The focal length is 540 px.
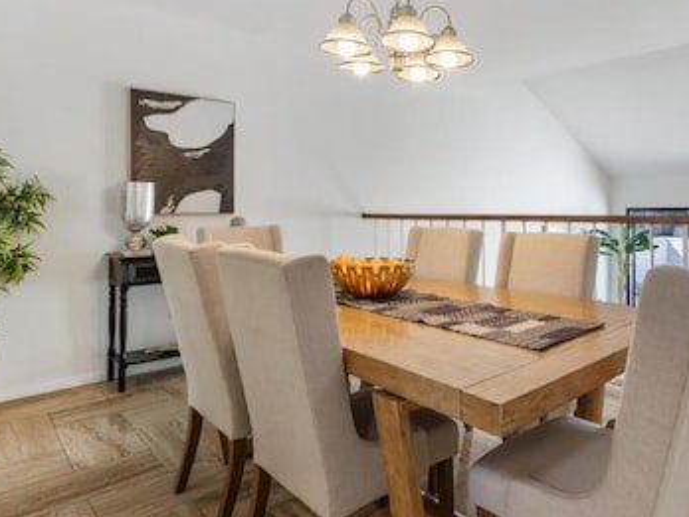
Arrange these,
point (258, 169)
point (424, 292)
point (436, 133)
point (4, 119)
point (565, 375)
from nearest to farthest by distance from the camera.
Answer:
point (565, 375) → point (424, 292) → point (4, 119) → point (258, 169) → point (436, 133)

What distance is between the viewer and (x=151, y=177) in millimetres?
3606

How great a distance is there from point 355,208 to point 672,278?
373 cm

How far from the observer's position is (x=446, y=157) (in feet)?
16.6

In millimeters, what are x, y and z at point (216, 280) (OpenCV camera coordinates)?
(-362, 57, 1741)

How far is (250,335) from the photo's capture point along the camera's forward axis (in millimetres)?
1460

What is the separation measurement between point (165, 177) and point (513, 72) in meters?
3.18

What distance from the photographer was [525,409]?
1044 millimetres

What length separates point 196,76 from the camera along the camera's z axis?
3730 millimetres

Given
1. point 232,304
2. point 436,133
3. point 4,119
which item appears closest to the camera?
point 232,304

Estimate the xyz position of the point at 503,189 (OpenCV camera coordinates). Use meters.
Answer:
(1.73, -0.75, 5.57)

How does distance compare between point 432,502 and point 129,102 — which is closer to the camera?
point 432,502

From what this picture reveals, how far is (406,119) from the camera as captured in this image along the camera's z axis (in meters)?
4.75

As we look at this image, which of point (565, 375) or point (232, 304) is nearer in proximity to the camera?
point (565, 375)

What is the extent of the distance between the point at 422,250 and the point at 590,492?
1.89m

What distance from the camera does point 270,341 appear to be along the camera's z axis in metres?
1.38

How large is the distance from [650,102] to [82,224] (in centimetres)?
510

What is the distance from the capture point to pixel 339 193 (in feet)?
14.5

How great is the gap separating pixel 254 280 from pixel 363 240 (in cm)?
322

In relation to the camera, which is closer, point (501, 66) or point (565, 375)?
point (565, 375)

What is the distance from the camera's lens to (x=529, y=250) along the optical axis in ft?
7.65

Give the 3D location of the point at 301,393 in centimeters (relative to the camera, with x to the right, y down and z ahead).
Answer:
(-8, 31, 134)

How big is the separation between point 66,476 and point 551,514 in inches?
79.2
